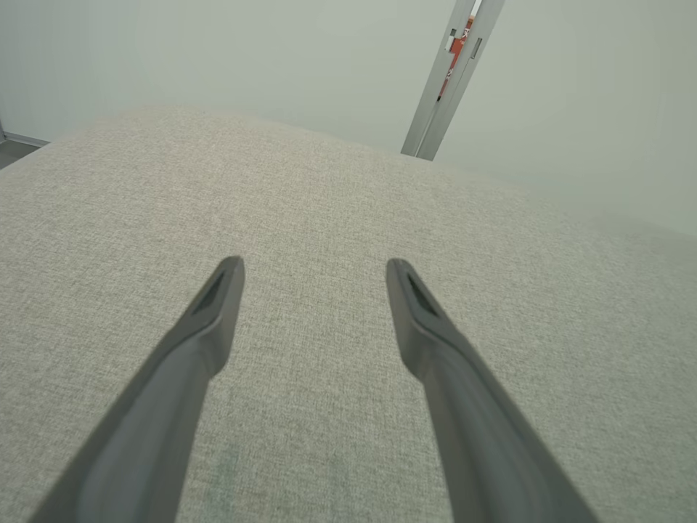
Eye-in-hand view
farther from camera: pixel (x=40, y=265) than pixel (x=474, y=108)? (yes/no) No.
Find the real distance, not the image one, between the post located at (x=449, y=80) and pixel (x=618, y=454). 26.4 inches.
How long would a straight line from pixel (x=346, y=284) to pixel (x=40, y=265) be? 7.4 inches.
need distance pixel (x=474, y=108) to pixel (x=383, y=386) 27.1 inches.
